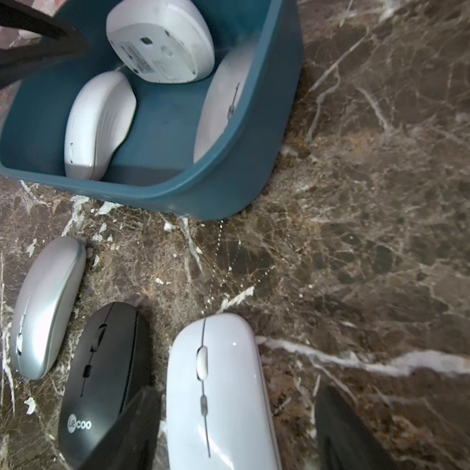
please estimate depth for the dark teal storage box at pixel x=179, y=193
about 12.8 cm
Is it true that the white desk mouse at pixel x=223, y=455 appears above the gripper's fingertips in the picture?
no
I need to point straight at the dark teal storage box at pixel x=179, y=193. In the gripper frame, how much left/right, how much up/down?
2.6 cm to the left; 5.1 cm up
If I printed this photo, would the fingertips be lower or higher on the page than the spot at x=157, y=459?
higher
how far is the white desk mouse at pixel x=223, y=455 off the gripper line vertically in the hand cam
4.8 cm down
